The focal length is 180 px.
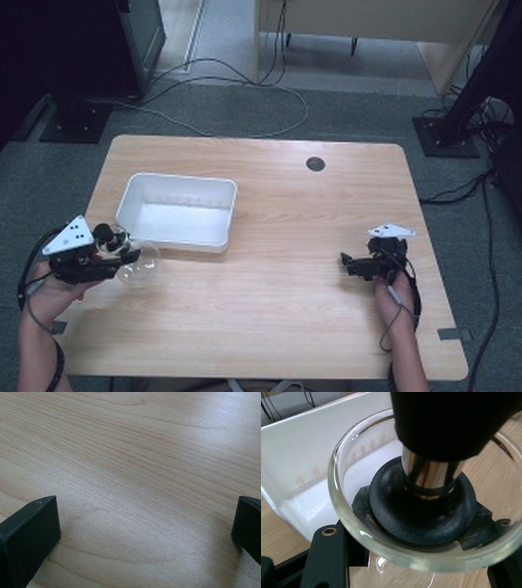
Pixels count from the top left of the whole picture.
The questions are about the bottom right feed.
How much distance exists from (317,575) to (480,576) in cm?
17.9

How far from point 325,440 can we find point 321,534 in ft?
0.680

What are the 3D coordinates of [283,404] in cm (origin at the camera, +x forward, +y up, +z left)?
(193.3, 93.0, 117.9)

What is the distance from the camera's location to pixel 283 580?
6.2 cm

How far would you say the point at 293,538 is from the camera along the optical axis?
206 mm

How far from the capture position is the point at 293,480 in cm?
23.7

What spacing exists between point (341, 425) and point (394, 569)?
203 millimetres

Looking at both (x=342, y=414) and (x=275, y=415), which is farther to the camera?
(x=275, y=415)

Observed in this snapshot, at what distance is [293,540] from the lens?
0.204m

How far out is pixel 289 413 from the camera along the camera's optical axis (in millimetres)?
1834

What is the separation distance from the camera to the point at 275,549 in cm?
19.7

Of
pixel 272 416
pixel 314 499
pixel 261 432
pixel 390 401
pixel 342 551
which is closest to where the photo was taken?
pixel 342 551

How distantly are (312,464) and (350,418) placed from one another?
0.284 ft

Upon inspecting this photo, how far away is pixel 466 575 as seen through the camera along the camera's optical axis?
0.583 feet

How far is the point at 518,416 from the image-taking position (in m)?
0.407

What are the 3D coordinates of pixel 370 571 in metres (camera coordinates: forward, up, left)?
(0.177, -0.081, 0.021)

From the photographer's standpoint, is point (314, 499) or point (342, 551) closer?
point (342, 551)
